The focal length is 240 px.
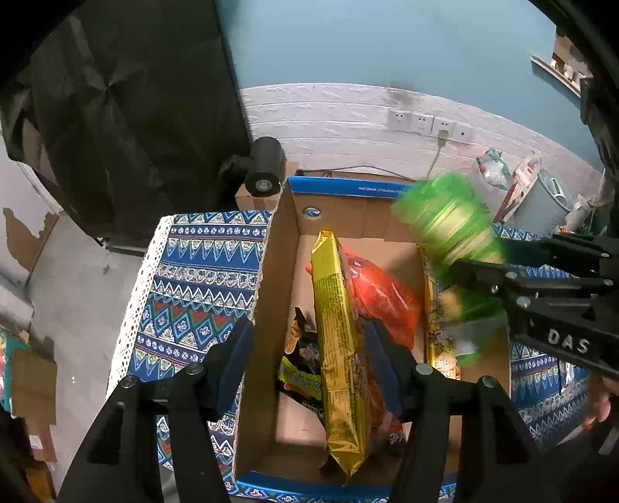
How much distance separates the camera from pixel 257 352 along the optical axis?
18.2cm

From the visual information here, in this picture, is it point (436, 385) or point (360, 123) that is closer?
point (436, 385)

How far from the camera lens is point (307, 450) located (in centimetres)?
20.7

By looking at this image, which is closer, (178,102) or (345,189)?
(345,189)

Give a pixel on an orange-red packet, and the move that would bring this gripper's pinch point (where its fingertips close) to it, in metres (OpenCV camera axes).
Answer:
(383, 293), offset (0.081, 0.000, 0.111)

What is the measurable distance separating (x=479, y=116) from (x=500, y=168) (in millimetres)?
206

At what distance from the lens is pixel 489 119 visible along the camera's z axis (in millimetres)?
558

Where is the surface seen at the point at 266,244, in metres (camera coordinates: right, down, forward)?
(-0.038, -0.015, 0.211)

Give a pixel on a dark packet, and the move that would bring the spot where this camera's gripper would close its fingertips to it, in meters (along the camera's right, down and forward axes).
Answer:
[301, 364], offset (-0.006, 0.060, 0.074)

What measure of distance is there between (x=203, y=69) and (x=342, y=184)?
543 mm

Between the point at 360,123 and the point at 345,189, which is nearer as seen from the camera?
the point at 345,189

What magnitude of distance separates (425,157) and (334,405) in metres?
0.933

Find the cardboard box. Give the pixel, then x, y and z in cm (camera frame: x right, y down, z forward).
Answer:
[266, 293], at (-3.7, 2.9, 20.9)

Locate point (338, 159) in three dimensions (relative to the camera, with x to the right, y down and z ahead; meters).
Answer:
(0.122, -0.403, 0.882)

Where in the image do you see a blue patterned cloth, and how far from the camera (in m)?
(197,282), 0.331 m

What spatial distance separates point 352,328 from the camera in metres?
0.178

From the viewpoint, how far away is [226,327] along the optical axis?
297 millimetres

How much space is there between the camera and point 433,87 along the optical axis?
0.541 m

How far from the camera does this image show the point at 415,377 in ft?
0.228

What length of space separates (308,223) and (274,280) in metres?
0.122

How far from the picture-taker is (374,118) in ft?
2.289
